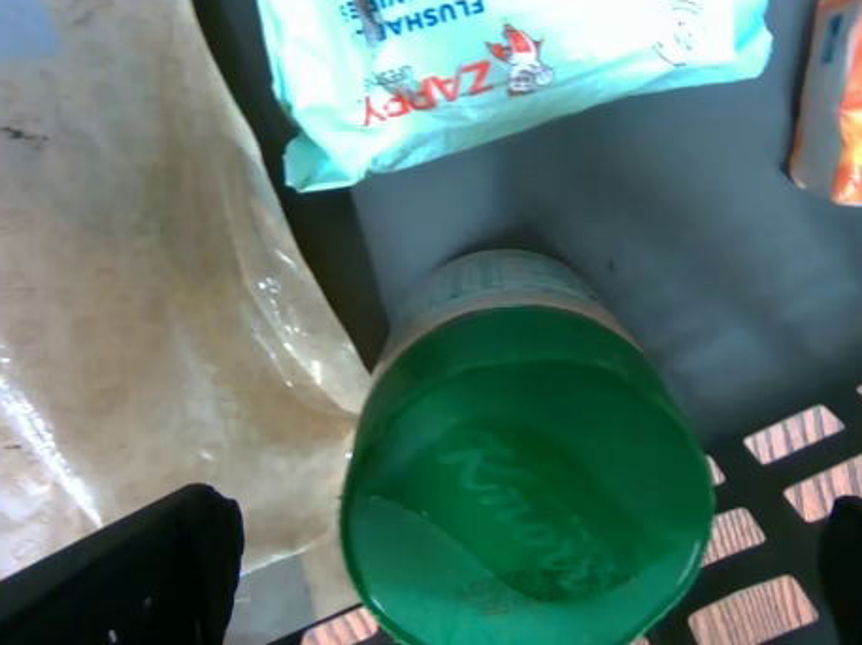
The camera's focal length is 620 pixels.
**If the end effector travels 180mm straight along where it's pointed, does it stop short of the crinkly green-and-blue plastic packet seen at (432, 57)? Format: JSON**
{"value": false}

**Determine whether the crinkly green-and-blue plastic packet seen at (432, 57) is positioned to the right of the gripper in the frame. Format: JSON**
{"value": false}

